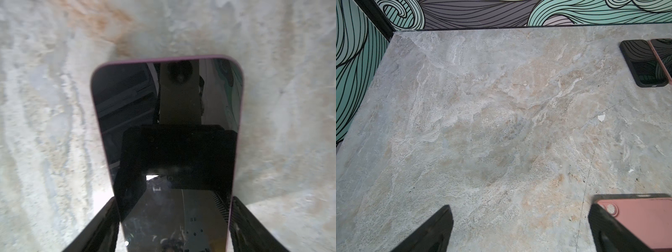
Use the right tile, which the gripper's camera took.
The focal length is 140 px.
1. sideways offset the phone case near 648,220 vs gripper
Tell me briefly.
Maybe 8.6 in to the right.
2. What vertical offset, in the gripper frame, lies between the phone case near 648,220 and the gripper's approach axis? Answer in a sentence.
Nudge it 5.7 in down.
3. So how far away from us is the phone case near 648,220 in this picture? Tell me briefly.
Depth: 9.3 in.
